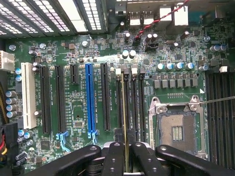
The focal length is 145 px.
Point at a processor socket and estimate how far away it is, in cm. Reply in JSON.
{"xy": [176, 128], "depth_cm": 19.8}
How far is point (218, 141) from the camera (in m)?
0.20
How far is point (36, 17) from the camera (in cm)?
15.0
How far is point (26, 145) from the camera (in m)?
0.20
